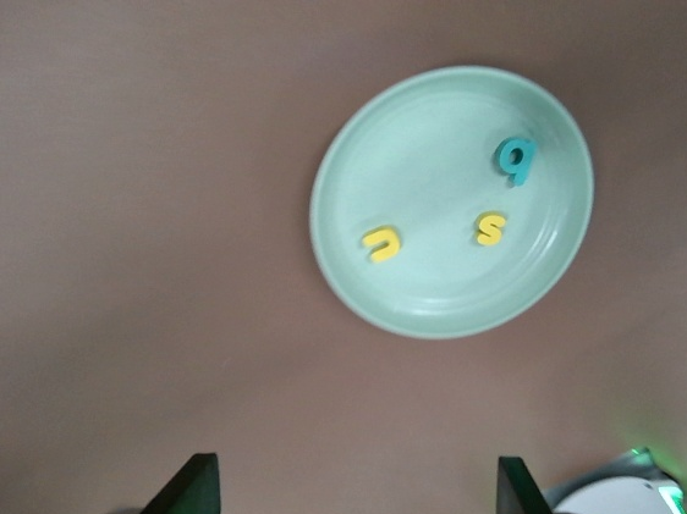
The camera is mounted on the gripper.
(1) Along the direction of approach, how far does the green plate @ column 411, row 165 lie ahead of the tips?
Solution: 178 mm
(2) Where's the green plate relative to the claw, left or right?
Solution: right
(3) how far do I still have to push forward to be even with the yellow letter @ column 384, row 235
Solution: 193 mm
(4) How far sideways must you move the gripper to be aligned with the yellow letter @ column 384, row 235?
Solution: right: 6 mm
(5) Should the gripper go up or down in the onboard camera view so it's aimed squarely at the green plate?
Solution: up
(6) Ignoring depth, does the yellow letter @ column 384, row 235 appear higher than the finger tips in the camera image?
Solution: yes
